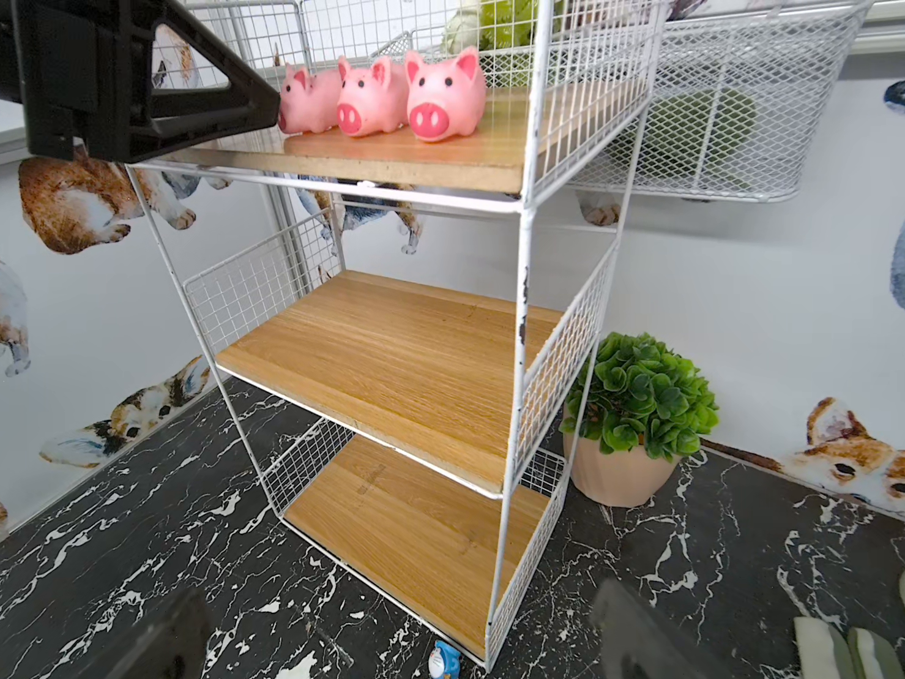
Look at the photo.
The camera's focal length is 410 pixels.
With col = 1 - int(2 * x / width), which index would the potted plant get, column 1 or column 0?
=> column 0
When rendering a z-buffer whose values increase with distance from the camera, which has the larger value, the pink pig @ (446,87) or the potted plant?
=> the potted plant
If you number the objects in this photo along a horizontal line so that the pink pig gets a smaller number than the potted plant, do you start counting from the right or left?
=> left
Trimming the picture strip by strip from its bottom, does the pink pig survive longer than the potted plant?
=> yes
